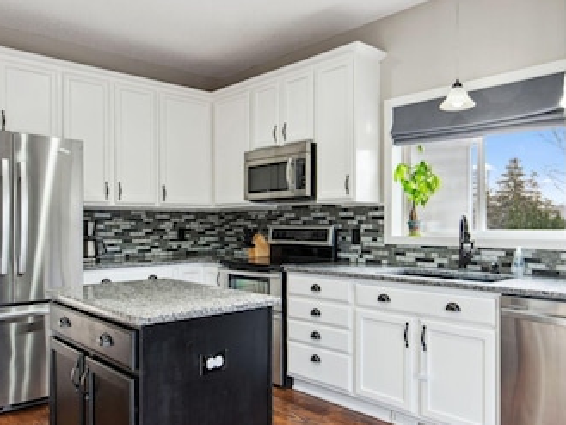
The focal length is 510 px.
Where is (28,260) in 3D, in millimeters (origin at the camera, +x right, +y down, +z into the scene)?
(-1655, 313, 3265)

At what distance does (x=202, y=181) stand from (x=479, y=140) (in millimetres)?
2503

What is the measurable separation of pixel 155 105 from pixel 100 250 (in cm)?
136

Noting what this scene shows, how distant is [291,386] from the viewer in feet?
12.3

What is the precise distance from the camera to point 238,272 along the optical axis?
399cm

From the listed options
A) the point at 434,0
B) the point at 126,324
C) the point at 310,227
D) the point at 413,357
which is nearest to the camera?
the point at 126,324

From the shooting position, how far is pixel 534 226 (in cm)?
316

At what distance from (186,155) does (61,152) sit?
56.7 inches

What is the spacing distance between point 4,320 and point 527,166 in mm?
3419

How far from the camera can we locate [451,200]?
140 inches

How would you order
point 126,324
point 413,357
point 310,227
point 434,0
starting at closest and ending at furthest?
point 126,324
point 413,357
point 434,0
point 310,227

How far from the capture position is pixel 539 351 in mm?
2426

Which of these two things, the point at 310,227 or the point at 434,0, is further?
the point at 310,227

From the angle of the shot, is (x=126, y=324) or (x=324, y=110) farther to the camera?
(x=324, y=110)

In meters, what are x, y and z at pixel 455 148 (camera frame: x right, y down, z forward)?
(1.18, -0.44, 3.57)

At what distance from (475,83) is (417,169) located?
659mm

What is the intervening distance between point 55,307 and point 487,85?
9.12 ft

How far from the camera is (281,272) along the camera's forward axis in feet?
12.2

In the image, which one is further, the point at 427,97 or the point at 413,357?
the point at 427,97

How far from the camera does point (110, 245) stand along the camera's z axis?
4556 mm

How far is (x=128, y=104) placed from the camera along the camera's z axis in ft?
14.1

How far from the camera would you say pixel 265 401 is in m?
2.15

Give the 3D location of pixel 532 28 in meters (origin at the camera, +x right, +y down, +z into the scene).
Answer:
(1.46, -1.08, 3.05)
